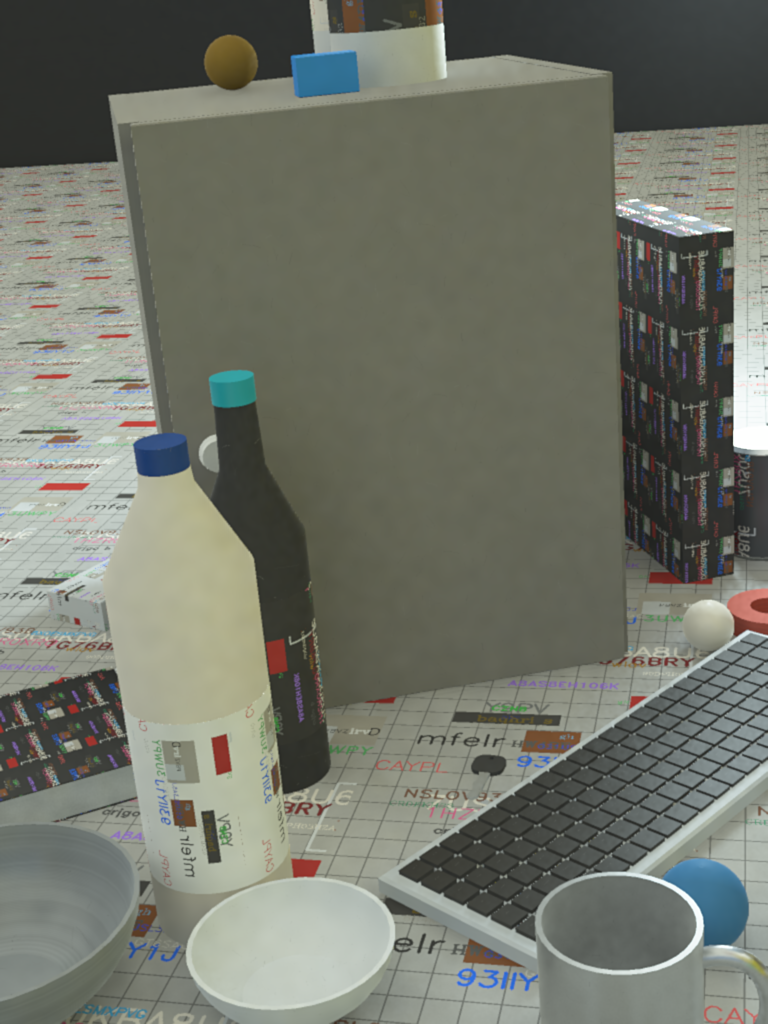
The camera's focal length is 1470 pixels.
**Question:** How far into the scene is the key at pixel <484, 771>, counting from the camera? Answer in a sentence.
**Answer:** From the look of it, the key at pixel <484, 771> is 1054 mm from the camera.

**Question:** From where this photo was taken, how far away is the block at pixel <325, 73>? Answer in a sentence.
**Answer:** The camera is separated from the block at pixel <325, 73> by 1074 mm.

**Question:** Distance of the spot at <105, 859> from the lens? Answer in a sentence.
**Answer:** The depth at the spot at <105, 859> is 904 mm.

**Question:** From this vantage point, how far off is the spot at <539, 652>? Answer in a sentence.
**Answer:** The depth at the spot at <539, 652> is 1185 mm.

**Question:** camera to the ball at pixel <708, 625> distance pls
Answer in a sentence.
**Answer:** The distance between the lens and the ball at pixel <708, 625> is 1184 mm.

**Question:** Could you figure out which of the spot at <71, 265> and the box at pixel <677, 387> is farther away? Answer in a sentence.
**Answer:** Of the spot at <71, 265> and the box at pixel <677, 387>, the more distant from the viewpoint is the spot at <71, 265>.

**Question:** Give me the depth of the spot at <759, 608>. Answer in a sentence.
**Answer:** In this image, the depth of the spot at <759, 608> is roughly 1252 mm.

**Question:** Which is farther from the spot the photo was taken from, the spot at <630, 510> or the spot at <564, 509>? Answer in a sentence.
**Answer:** Looking at the spot at <630, 510> and the spot at <564, 509>, the one further back is the spot at <630, 510>.

